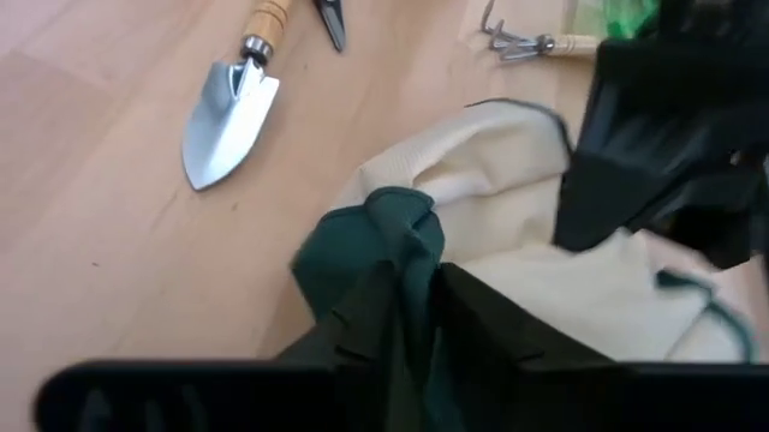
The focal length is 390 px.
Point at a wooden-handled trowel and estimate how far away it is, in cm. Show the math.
Pixel: (222, 130)
Opposite edges: (207, 79), (269, 105)
Span in the image = sqrt((269 - 207)**2 + (105 - 79)**2) = 67 px
Physical span ~ 3.1 cm
Depth = focal length * physical span / span in the image = 390 * 3.1 / 67 = 18.0 cm
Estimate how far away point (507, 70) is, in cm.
29.5
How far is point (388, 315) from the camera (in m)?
0.080
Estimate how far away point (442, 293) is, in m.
0.098
